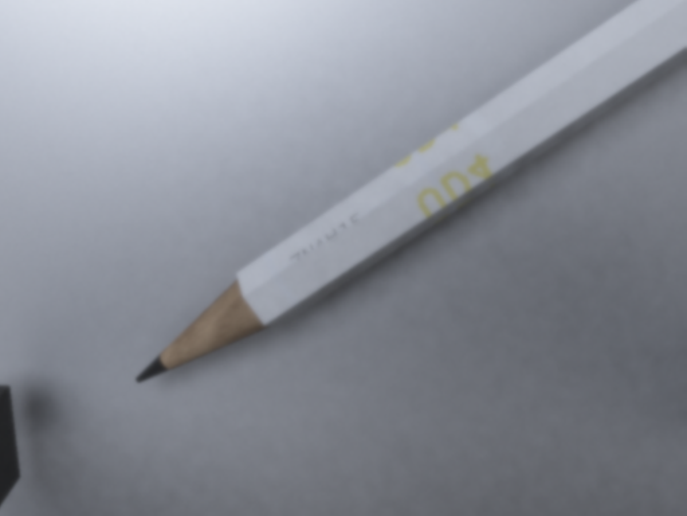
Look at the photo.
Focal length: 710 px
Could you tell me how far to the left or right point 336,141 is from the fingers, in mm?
7 to the left
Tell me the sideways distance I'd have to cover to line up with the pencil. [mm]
7 to the right
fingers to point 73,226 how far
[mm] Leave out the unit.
54
